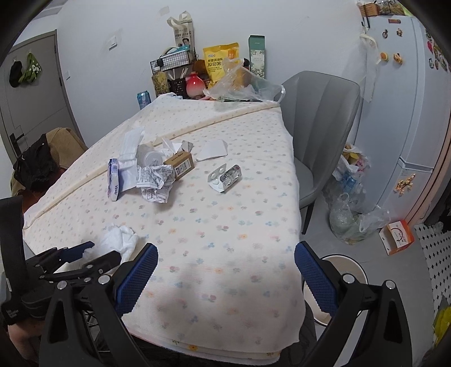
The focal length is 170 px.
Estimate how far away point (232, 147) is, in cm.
35.6
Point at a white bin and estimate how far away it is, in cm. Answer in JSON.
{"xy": [342, 268], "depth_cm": 46.1}
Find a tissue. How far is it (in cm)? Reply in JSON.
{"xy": [118, 240], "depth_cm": 16.6}
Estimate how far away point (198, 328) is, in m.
0.126
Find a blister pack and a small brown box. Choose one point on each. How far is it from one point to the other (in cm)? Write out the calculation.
Blister pack: pixel (225, 178), depth ≈ 24.4 cm
Small brown box: pixel (180, 164), depth ≈ 28.5 cm
Offset in the image plane ≈ 8.1 cm
Depth offset = 28.5 - 24.4 = 4.1 cm
Total distance = √(offset in the image plane² + depth offset²) = √(8.1² + 4.1²) = 9.1 cm
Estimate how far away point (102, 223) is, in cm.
23.3
